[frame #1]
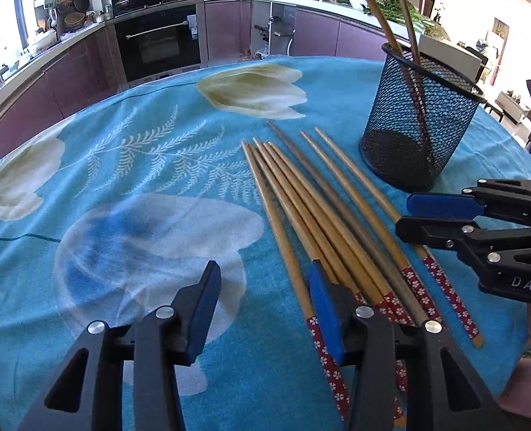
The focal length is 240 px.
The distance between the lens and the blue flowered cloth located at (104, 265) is 12.5cm.
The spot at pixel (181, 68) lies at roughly 193.4cm from the camera.
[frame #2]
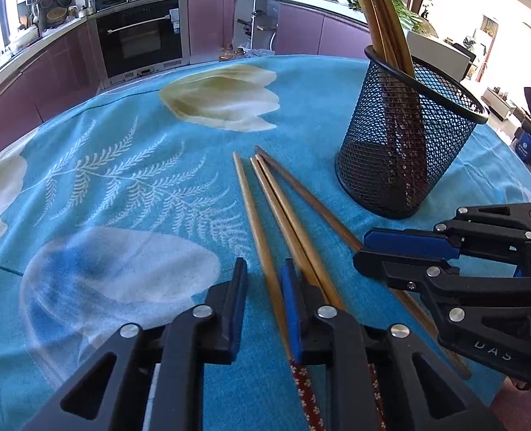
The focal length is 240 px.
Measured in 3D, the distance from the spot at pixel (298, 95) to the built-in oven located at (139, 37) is 222.5cm.
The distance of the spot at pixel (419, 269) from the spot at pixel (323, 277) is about 5.3cm.
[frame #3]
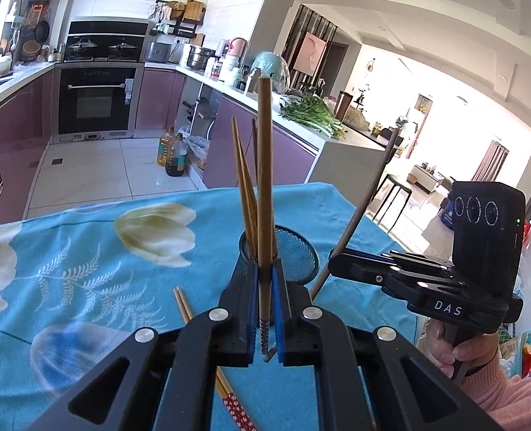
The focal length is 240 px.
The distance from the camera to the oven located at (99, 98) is 164.0cm.
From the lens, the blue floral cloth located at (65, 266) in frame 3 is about 21.8cm away.
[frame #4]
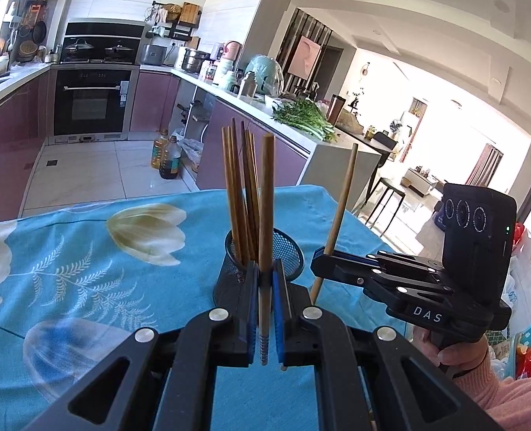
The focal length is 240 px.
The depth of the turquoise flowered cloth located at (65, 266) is 22.2cm.
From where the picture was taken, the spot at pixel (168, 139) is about 171.9cm away.
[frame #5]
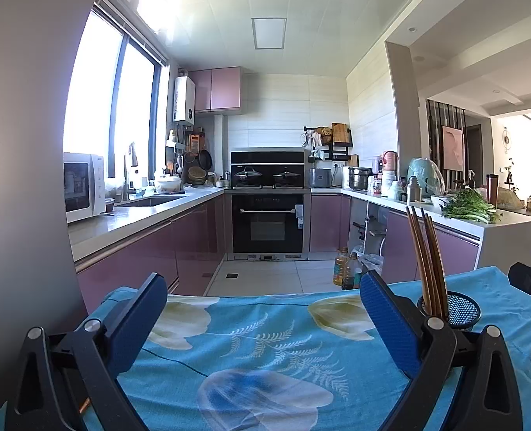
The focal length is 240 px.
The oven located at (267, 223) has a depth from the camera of 257.5cm.
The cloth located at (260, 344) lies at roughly 31.4cm from the camera.
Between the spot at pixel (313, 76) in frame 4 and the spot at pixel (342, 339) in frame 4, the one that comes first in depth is the spot at pixel (342, 339) in frame 4.
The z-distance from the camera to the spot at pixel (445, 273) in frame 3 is 16.2cm.
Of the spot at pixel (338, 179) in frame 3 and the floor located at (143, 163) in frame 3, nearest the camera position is the spot at pixel (338, 179) in frame 3.
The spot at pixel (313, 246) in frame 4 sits 45.3cm from the camera.
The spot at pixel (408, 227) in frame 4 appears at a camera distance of 325.6cm.
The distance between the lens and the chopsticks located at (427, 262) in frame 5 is 25.4cm.
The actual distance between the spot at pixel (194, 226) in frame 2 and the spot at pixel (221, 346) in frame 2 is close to 9.0cm.
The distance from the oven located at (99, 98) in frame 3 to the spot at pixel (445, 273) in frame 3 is 251.9cm.
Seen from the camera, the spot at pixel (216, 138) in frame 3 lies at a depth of 146.1cm.
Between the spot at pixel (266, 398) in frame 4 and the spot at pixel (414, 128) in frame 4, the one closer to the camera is the spot at pixel (266, 398) in frame 4.
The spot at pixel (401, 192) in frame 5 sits 144.6cm from the camera.
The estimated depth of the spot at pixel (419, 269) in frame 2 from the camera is 10.2cm.
